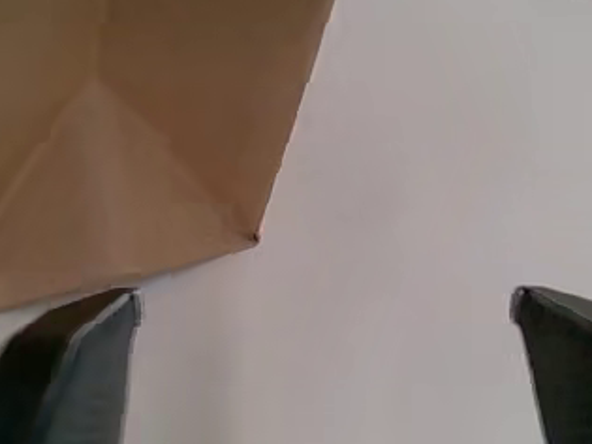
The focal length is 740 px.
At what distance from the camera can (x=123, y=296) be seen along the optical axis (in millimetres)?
94

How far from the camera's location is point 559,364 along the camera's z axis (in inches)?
3.57

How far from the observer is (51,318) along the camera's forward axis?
84 mm

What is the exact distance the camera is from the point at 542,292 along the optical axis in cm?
10.0

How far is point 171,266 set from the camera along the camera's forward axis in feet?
0.627

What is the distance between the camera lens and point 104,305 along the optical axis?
0.291 ft

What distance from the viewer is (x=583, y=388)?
0.082 meters

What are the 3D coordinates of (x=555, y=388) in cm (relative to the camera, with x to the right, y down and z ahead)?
(3.2, 2.0, 9.1)

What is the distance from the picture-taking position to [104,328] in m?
0.083

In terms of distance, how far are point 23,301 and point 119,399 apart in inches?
3.77

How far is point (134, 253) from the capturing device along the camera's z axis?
0.612ft

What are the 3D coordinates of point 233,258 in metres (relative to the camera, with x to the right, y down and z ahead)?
(-0.017, 0.010, 0.206)

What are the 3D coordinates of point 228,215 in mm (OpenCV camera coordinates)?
(-18, -2, 201)
